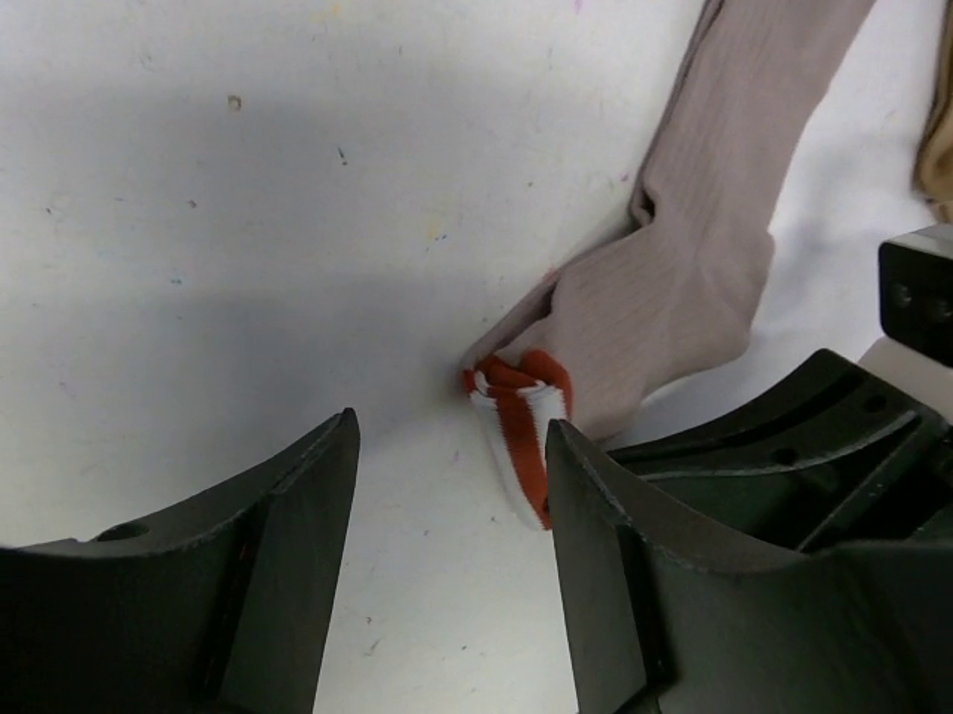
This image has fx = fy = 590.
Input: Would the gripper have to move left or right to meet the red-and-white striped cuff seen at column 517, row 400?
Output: Right
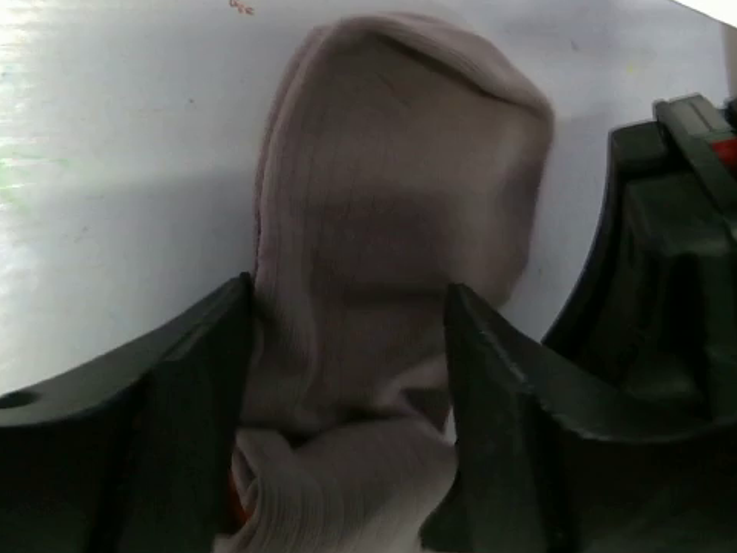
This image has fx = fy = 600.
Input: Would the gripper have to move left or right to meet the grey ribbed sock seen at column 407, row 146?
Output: Right
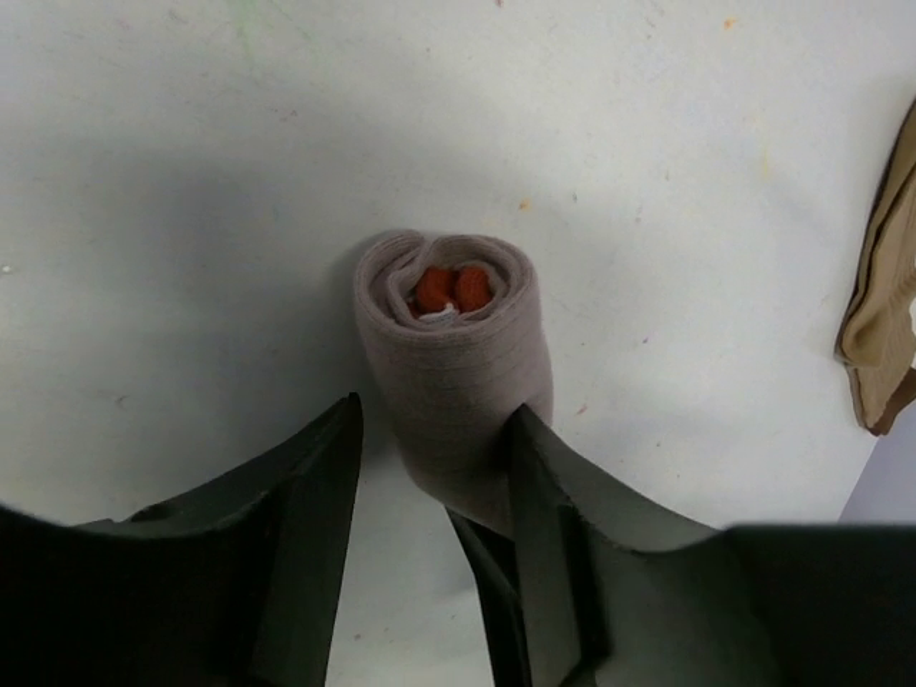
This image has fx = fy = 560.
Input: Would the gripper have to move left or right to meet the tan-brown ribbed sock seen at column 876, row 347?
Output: Right
